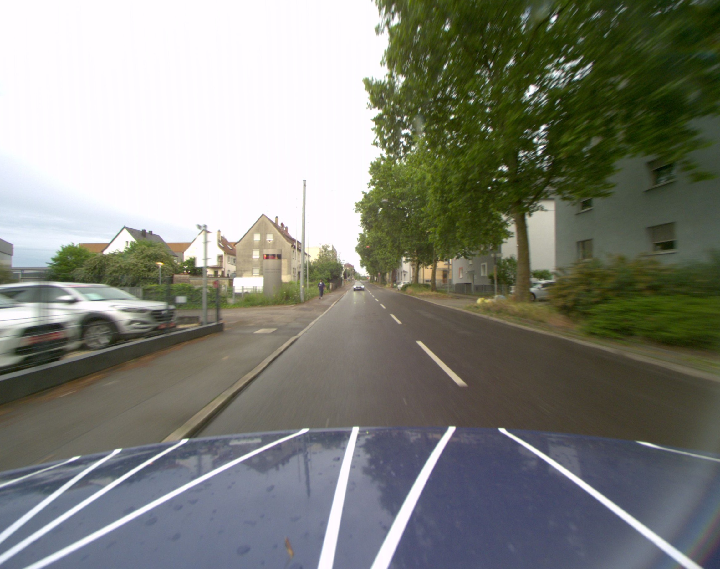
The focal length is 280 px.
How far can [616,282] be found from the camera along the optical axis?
692cm

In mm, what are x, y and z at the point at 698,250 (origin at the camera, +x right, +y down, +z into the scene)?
(11596, -1154, 9956)

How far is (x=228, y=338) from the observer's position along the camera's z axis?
8.21m

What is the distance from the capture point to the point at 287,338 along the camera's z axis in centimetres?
850

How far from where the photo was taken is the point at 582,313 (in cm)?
700

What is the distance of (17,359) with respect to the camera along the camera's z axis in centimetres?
399

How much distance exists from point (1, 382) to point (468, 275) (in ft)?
130

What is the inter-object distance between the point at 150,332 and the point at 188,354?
117 centimetres

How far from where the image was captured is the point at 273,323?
37.8ft

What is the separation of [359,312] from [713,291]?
480 inches

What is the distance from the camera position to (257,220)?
45.4 metres

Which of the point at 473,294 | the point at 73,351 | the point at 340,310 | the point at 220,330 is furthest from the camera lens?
the point at 473,294

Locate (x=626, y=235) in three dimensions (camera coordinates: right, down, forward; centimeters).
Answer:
(1157, -211, 1256)

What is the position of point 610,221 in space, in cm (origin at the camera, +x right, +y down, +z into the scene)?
(1157, -293, 1336)

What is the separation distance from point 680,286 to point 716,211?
6797mm

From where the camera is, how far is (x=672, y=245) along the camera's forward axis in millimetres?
12274

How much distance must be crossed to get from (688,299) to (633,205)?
363 inches

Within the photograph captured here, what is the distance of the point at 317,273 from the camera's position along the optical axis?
46520mm

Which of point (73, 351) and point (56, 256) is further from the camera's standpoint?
point (56, 256)

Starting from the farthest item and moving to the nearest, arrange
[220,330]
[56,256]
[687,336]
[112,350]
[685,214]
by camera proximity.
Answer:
[56,256] > [685,214] > [220,330] > [112,350] > [687,336]

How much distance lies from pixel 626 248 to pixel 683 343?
34.2 feet

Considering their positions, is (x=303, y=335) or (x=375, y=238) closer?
(x=303, y=335)

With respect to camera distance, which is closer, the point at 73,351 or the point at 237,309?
the point at 73,351
